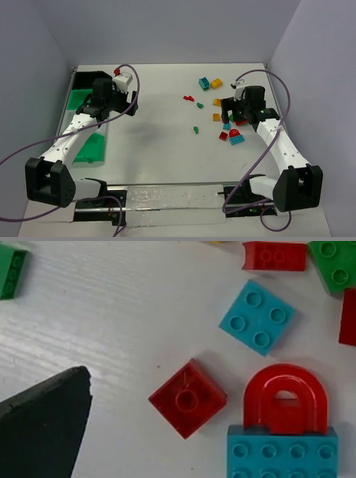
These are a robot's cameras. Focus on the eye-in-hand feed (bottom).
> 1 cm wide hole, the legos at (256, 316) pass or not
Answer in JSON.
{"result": false}
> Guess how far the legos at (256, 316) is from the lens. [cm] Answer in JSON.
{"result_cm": 26.2}
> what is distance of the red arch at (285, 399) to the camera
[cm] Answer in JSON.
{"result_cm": 27.8}
